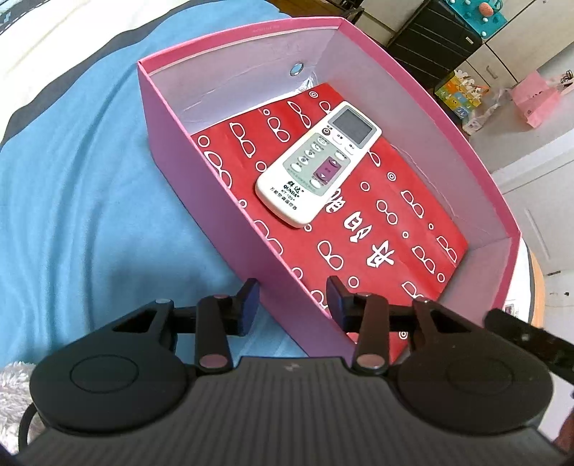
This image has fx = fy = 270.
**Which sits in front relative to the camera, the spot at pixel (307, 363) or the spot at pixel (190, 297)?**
the spot at pixel (307, 363)

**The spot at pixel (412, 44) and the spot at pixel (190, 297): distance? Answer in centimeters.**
about 148 cm

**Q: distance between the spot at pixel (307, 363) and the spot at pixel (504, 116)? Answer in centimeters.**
about 173 cm

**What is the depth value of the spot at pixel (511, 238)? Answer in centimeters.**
about 20 cm

